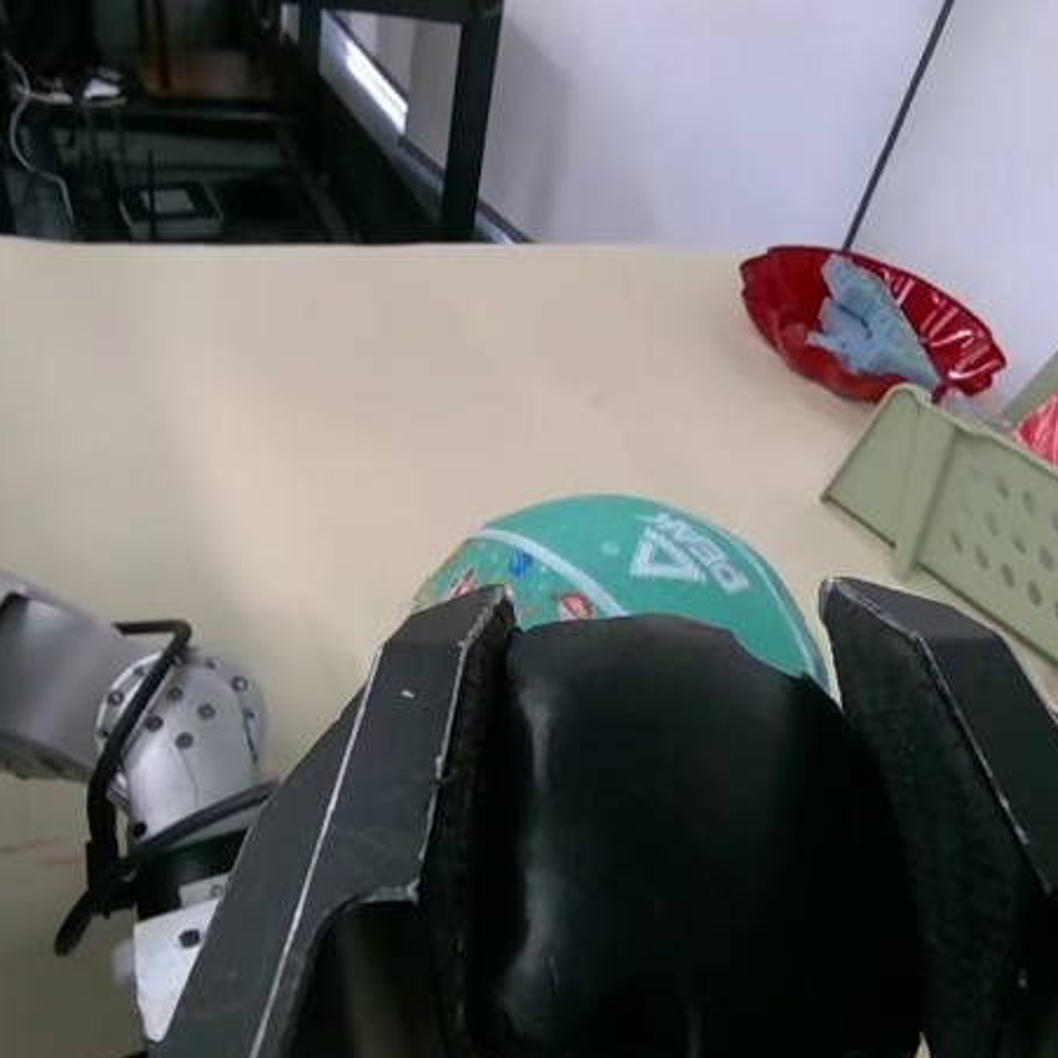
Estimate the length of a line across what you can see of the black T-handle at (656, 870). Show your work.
Real size ~ 3.4 cm
Opposite edges: (489, 870), (901, 870)
Size in the image = 901 - 489 = 412 px
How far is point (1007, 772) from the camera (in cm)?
6.2
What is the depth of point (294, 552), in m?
0.51
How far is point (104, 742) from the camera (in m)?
0.31
